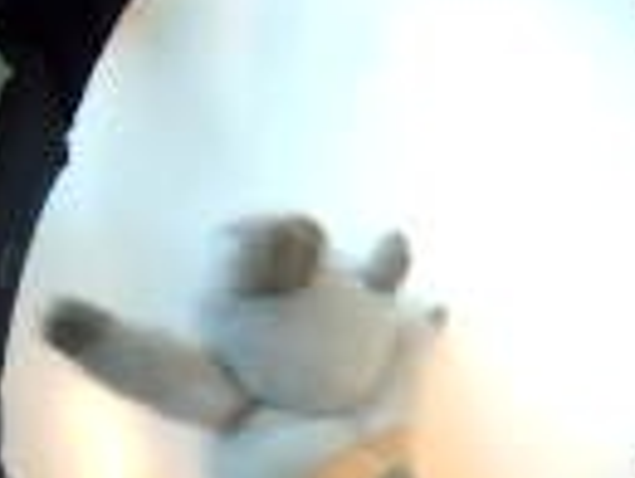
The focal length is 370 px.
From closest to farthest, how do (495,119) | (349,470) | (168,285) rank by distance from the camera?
(349,470) → (168,285) → (495,119)

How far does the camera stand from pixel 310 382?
0.393 ft

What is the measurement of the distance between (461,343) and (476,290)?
0.034 m

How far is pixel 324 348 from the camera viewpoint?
12.2cm

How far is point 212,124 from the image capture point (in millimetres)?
182

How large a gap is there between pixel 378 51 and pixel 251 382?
19.1 cm

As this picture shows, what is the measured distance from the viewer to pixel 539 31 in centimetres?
25.3

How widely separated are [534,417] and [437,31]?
0.269 m

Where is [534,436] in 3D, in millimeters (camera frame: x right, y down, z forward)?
(136, 130, 188)

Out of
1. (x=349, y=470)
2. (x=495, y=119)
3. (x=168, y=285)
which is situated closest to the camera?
(x=349, y=470)

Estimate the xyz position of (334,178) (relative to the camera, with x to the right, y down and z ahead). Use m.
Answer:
(0.008, -0.031, 0.192)

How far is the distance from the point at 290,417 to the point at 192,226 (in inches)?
3.70

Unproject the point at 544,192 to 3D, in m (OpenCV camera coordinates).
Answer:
(0.153, -0.038, 0.224)

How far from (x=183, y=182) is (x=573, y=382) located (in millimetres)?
272

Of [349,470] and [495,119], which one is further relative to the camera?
[495,119]

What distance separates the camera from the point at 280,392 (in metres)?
0.120

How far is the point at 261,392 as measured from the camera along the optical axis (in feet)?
0.400

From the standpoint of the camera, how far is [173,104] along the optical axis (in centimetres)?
17.9

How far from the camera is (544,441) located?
189mm

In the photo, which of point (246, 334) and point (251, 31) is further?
point (251, 31)

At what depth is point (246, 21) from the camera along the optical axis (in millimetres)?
196

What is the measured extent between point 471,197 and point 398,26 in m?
0.120
